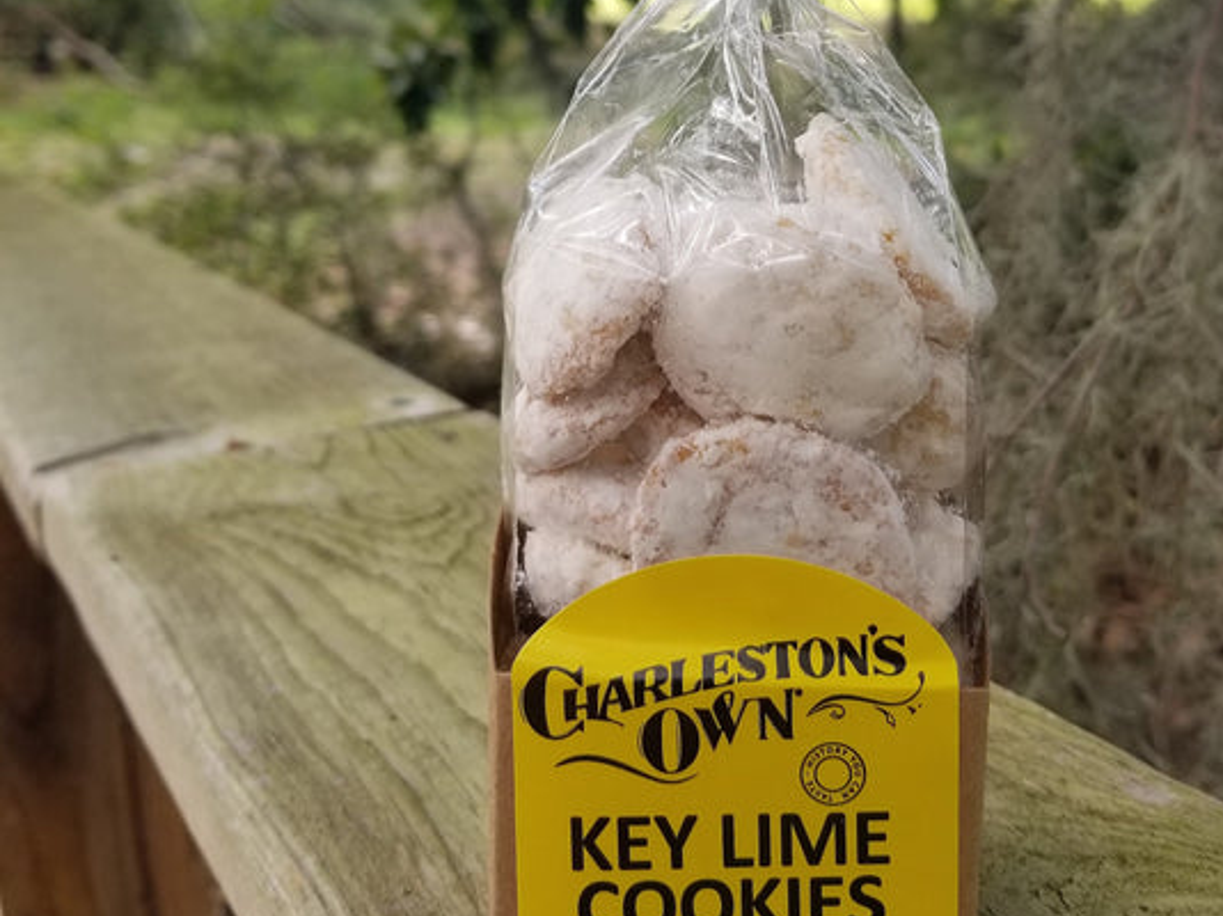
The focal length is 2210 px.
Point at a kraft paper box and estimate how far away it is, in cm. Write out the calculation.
Pixel: (734, 798)
Edge pixels: (495, 779), (976, 816)
Span in the image = √((976 − 495)² + (816 − 779)²) = 482 px
Real span ≈ 7.4 cm
Distance from the camera = focal length × real span / span in the image = 2210 × 7.4 / 482 = 33.9 cm
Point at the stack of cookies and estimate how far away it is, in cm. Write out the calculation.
Pixel: (745, 378)
Edge pixels: (511, 392), (969, 369)
Span in the image = √((969 − 511)² + (392 − 369)²) = 459 px
Real span ≈ 7.0 cm
Distance from the camera = focal length × real span / span in the image = 2210 × 7.0 / 459 = 33.7 cm
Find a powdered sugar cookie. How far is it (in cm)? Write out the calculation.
Pixel: (772, 502)
Edge pixels: (642, 486), (903, 520)
Span in the image = √((903 − 642)² + (520 − 486)²) = 263 px
Real span ≈ 4.0 cm
Distance from the camera = focal length × real span / span in the image = 2210 × 4.0 / 263 = 33.6 cm
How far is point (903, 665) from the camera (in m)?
0.34
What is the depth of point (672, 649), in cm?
33.5
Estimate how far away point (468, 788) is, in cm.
39.5
